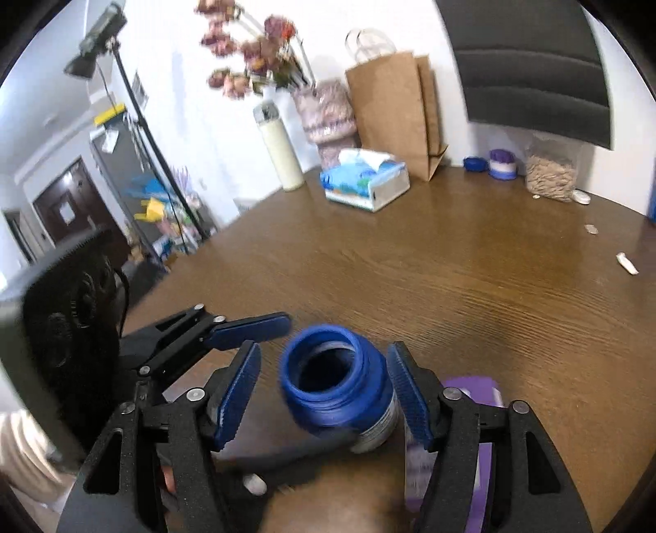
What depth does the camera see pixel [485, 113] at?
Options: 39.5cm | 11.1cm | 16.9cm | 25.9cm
25.9cm
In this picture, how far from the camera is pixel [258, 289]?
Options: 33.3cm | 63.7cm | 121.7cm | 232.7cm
33.3cm
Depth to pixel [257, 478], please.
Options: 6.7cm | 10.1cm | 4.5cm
6.7cm
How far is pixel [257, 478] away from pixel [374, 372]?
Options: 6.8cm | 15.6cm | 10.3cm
6.8cm
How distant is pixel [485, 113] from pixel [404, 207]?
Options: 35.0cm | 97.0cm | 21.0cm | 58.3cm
21.0cm
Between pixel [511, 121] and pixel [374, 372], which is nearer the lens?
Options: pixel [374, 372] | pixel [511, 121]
pixel [374, 372]
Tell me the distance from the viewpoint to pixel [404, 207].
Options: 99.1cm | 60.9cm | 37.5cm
37.5cm
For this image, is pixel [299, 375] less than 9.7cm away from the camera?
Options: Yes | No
No
